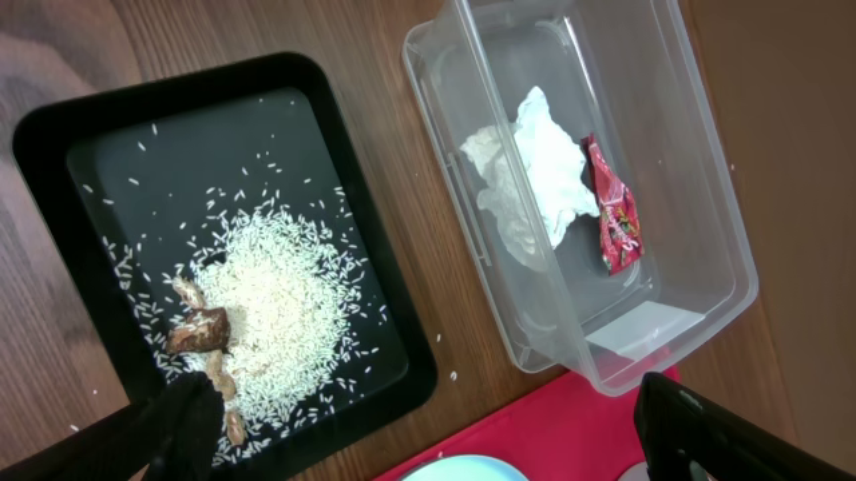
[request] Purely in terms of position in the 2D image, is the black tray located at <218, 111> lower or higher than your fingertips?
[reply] higher
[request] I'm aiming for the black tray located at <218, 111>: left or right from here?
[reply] left
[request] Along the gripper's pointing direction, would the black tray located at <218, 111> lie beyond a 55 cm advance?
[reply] no
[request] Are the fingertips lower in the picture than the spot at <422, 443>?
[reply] no
